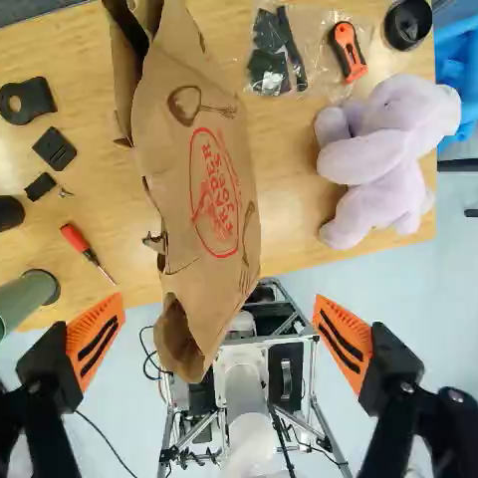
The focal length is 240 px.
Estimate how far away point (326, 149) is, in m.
0.422
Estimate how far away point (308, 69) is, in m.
0.455
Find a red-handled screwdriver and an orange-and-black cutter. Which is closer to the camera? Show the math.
Red-handled screwdriver: pixel (81, 242), depth ≈ 51.2 cm
Orange-and-black cutter: pixel (349, 52), depth ≈ 44.6 cm
Compare the depths: 44.6 < 51.2
Answer: orange-and-black cutter
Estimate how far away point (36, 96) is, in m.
0.436
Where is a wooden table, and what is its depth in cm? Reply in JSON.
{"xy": [105, 254], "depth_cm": 54.2}
